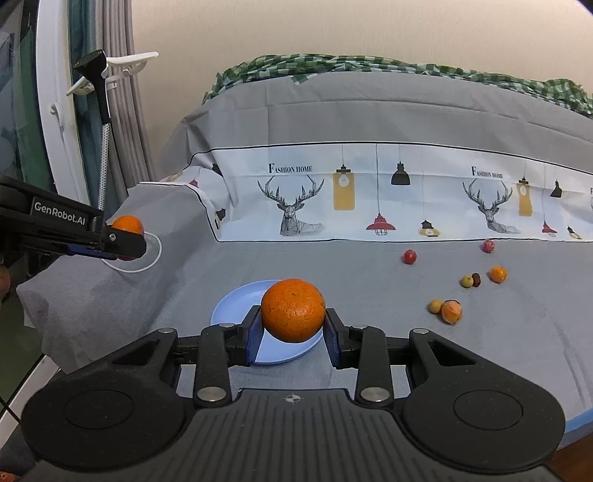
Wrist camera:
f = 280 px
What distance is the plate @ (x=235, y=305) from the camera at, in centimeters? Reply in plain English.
The plate @ (x=235, y=305) sits 49.3 cm from the camera.
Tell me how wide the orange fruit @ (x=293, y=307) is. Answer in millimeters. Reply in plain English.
From the image, the width of the orange fruit @ (x=293, y=307) is estimated at 31 mm.
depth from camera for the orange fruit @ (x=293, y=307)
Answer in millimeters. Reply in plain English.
From the lens, the orange fruit @ (x=293, y=307) is about 127 mm away.
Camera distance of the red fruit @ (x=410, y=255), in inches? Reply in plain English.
The z-distance from the camera to the red fruit @ (x=410, y=255) is 22.5 in.
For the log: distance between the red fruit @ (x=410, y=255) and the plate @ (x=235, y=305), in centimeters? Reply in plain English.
The straight-line distance between the red fruit @ (x=410, y=255) and the plate @ (x=235, y=305) is 38.0 cm.
